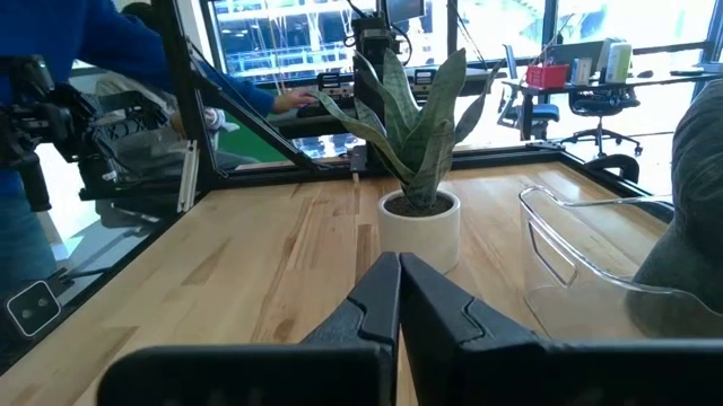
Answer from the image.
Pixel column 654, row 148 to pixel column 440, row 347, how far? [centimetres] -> My estimate is 382.4 centimetres.
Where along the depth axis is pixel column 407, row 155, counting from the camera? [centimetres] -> That's 38.8 centimetres.
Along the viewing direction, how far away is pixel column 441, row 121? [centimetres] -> The camera is 34.2 centimetres from pixel column 441, row 121.
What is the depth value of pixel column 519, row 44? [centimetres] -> The camera is 304.7 centimetres from pixel column 519, row 44.
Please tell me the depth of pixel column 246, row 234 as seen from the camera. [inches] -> I'd say 22.4 inches.
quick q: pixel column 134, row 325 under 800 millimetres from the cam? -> Yes
